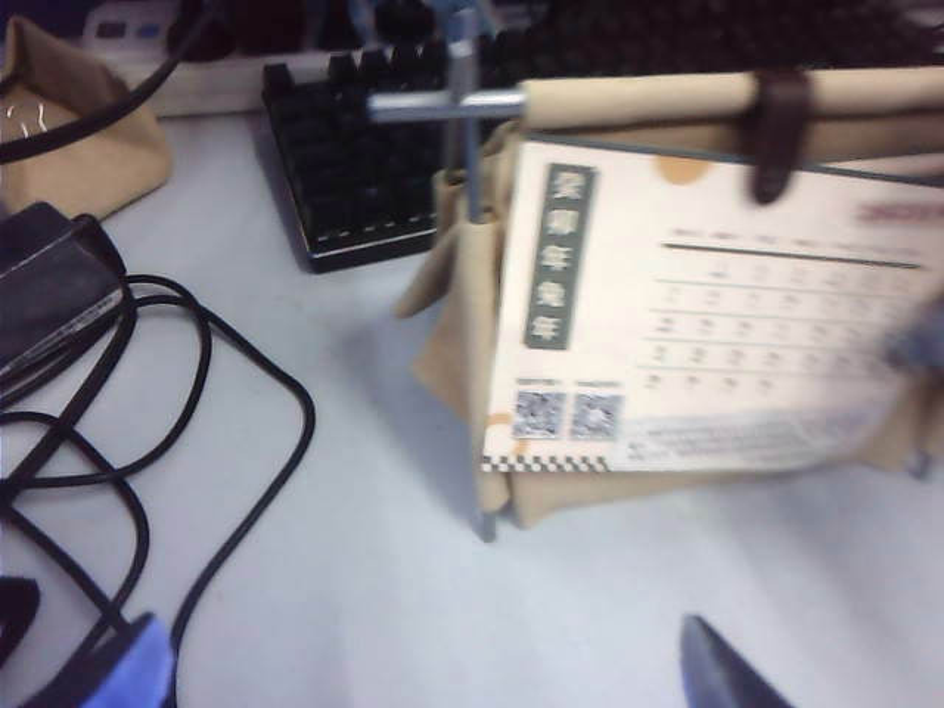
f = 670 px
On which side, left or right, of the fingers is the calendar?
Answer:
right
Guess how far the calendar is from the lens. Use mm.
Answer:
223 mm
